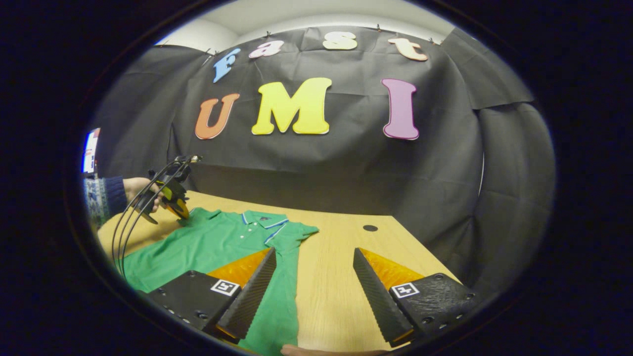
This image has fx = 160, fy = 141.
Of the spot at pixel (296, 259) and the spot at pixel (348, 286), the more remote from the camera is the spot at pixel (296, 259).
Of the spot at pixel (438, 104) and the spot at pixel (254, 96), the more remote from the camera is the spot at pixel (254, 96).
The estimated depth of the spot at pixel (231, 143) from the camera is 63.9 cm.
